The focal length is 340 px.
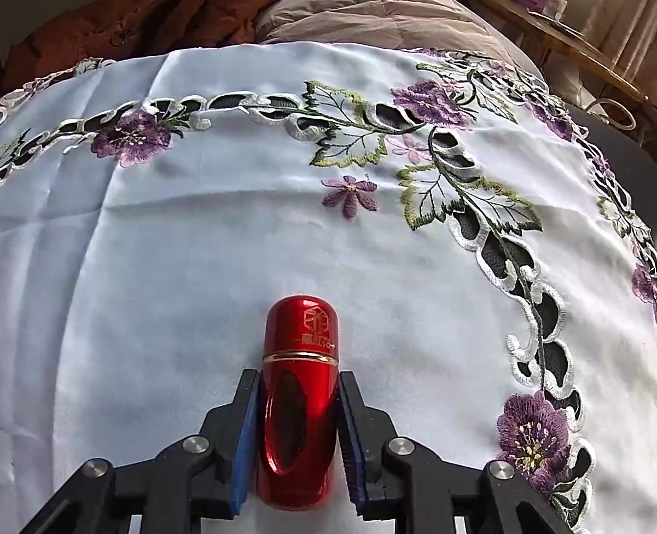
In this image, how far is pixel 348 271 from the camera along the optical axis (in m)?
0.15

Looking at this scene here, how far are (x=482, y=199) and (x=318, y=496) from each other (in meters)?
0.17

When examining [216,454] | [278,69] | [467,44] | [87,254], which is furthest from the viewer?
[467,44]

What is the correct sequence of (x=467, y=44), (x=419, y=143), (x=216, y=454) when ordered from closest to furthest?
1. (x=216, y=454)
2. (x=419, y=143)
3. (x=467, y=44)

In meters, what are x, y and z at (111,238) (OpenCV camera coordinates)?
(-0.105, -0.016, 0.140)

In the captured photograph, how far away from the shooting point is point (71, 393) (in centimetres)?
10.0

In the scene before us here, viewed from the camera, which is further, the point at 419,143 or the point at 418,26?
the point at 418,26

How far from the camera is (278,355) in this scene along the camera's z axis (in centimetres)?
10.6

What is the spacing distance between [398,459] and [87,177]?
209 millimetres

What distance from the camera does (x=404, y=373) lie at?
4.94 inches

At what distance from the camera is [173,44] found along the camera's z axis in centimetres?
38.4

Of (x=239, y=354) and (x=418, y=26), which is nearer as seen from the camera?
(x=239, y=354)

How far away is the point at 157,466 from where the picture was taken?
0.196 ft

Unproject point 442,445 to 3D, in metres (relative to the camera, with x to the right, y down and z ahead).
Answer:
(0.046, 0.067, 0.111)

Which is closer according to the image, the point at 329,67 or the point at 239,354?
the point at 239,354

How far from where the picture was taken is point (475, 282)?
15.1cm

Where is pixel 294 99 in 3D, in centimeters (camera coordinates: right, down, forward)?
(-2.1, -11.4, 20.8)

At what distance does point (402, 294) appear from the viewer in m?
0.14

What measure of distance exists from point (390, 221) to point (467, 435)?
104mm

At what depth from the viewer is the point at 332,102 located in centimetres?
21.0

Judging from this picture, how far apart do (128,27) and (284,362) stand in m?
0.56

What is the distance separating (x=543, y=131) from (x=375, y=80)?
158 millimetres

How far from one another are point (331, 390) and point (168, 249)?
0.10 meters
